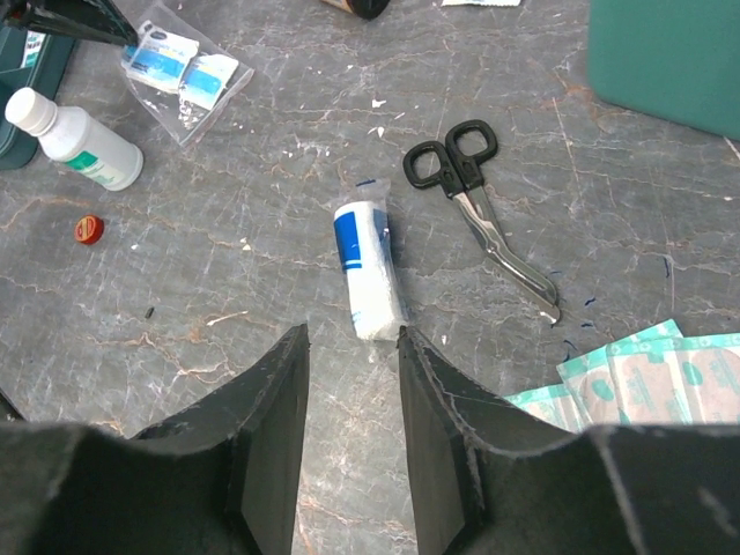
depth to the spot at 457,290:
304mm
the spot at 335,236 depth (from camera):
320mm
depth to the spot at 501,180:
317mm
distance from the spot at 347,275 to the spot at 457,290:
67mm
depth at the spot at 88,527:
34mm
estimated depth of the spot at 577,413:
259mm
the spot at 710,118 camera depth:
271mm
